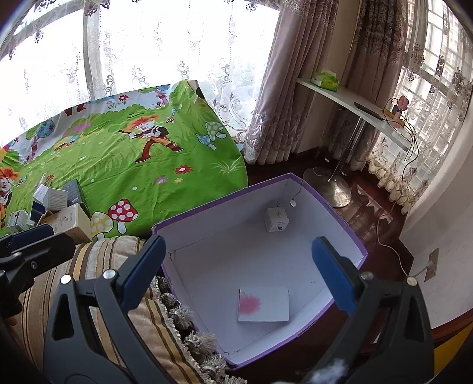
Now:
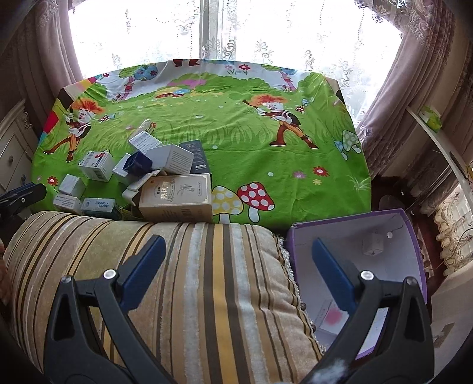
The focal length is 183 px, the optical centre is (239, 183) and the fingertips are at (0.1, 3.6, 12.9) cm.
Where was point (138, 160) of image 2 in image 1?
[36, 209]
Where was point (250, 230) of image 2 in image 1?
[112, 240]
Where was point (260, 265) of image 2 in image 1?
[108, 264]
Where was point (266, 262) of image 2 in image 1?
[115, 261]
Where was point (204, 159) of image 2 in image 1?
[78, 193]
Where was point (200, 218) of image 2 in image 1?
[78, 241]
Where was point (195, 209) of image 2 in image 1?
[71, 234]
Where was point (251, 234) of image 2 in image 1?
[110, 242]
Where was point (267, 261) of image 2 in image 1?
[116, 260]
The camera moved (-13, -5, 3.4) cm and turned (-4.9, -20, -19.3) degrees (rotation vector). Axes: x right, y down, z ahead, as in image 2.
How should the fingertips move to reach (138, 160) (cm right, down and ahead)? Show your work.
In image 1: (36, 209)
Lens distortion: too large to triangulate
Depth by eye ≈ 23.0 cm
Right of the camera ≈ -14.5 cm
Down from the camera ≈ -3.2 cm
Offset = (right, down, depth) - fingertips = (-14.5, -3.2, 23.0) - (0.1, 3.6, 12.9) = (-14.6, -6.8, 10.1) cm
Between the fingers? no
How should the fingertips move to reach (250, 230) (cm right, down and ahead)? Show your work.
In image 1: (112, 240)
Lens distortion: too large to triangulate
Depth by eye ≈ 23.0 cm
Right of the camera = (x - centre x) * depth / focal length = (250 - 239) * 23.0 / 183 = 1.4 cm
Down from the camera = (y - centre y) * depth / focal length = (230 - 183) * 23.0 / 183 = 5.9 cm
Offset = (right, down, depth) - fingertips = (1.4, 5.9, 23.0) - (0.1, 3.6, 12.9) = (1.3, 2.3, 10.1) cm
Between the fingers? no
